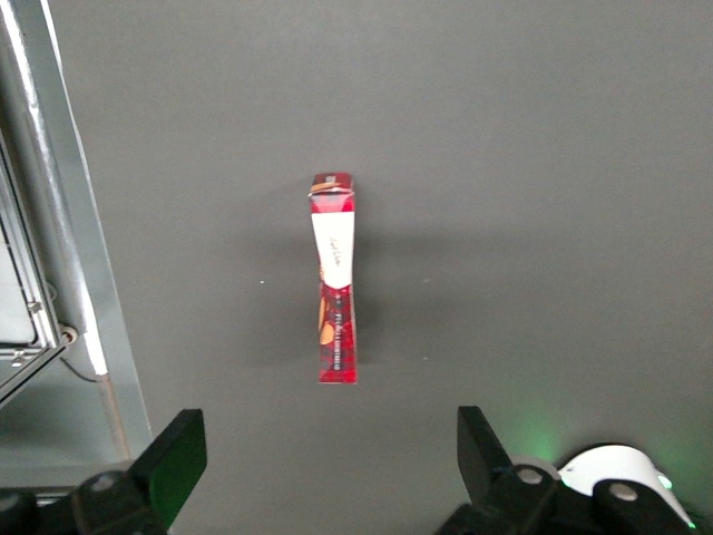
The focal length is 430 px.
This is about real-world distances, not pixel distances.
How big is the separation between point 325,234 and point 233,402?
0.331 meters

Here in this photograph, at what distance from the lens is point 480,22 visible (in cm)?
43.5

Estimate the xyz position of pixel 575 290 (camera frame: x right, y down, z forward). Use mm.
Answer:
(274, 22, 546)

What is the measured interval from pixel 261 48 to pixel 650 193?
0.465 metres

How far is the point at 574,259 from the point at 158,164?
1.657ft

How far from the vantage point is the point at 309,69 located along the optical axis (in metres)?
0.451

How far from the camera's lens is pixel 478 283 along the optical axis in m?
0.543

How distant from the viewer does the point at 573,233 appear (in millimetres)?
518

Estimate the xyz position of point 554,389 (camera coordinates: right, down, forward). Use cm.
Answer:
(27.3, 16.3, 60.3)

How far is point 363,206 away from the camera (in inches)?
19.92

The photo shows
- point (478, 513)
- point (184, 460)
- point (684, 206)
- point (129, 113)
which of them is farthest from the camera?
point (684, 206)

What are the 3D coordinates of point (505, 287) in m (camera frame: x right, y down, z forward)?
(0.184, 0.017, 0.544)

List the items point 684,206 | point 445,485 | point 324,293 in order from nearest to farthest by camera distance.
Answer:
point 324,293 < point 684,206 < point 445,485

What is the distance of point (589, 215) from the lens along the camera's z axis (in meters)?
0.510

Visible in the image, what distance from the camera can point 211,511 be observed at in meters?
0.689

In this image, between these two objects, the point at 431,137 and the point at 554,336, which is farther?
the point at 554,336

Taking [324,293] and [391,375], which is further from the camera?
[391,375]

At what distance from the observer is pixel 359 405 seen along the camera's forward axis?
0.613 metres

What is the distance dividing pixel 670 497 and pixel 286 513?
1.853 ft

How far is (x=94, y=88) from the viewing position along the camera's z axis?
0.457 m

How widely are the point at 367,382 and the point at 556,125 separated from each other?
0.396 m

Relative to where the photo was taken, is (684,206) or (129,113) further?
(684,206)

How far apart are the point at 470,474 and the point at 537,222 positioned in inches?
17.15
